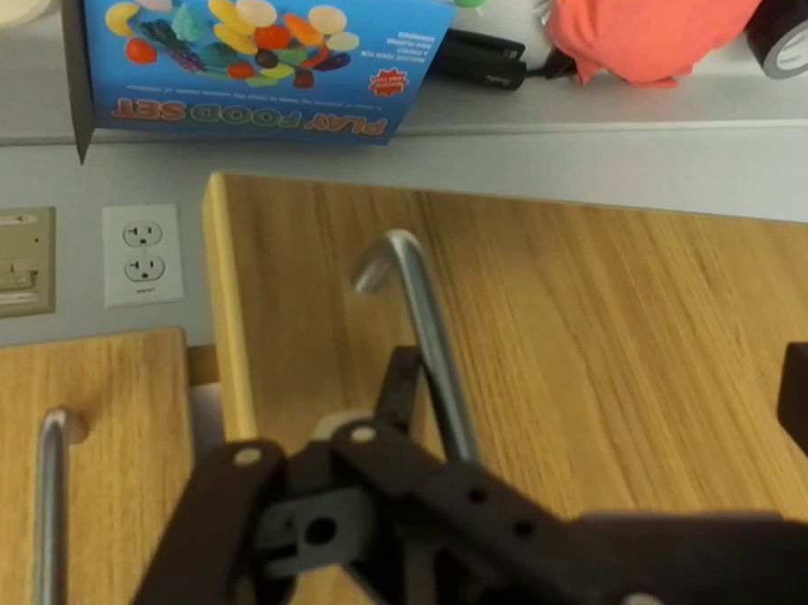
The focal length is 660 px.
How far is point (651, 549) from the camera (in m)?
0.089
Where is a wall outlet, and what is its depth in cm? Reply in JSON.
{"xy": [140, 227], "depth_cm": 65.6}
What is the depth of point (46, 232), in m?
0.627
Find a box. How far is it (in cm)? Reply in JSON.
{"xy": [227, 48], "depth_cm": 53.5}
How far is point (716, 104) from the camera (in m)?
1.012
